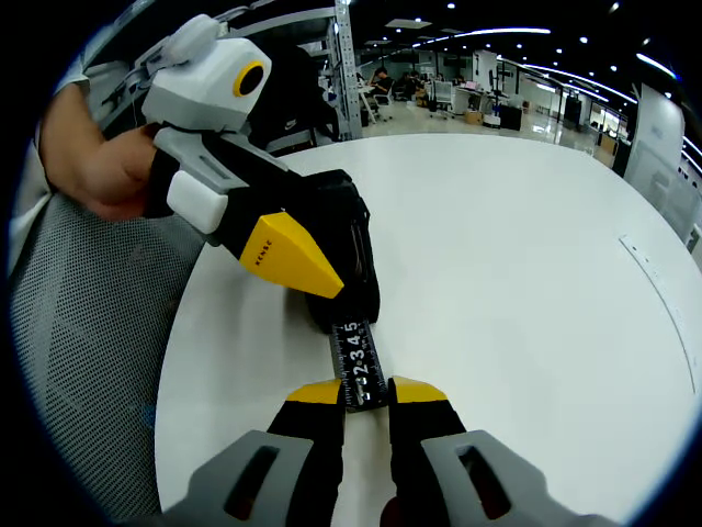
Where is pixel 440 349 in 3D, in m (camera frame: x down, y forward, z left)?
(0.051, 0.136, -0.051)

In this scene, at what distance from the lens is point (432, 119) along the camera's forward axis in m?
3.629

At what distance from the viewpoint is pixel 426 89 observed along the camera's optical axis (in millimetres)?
3941

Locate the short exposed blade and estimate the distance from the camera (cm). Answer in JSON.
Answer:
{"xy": [353, 354], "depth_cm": 11.9}

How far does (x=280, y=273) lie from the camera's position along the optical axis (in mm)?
102

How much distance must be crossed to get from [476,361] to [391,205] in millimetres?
188

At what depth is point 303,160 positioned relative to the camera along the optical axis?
0.414 m

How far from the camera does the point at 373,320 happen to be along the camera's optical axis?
0.146 meters

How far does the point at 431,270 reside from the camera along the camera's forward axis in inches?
7.21

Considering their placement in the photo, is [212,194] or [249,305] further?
[249,305]

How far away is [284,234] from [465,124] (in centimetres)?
469.2

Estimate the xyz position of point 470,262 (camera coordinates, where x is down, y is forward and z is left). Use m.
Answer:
(-0.006, 0.184, -0.093)

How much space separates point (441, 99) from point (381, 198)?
210.19 inches

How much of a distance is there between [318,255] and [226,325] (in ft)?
0.388

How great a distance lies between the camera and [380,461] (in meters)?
0.093

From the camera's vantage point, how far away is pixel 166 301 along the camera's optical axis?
0.627 feet

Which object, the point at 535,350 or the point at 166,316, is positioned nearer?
the point at 535,350

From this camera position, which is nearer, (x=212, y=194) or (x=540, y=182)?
(x=212, y=194)
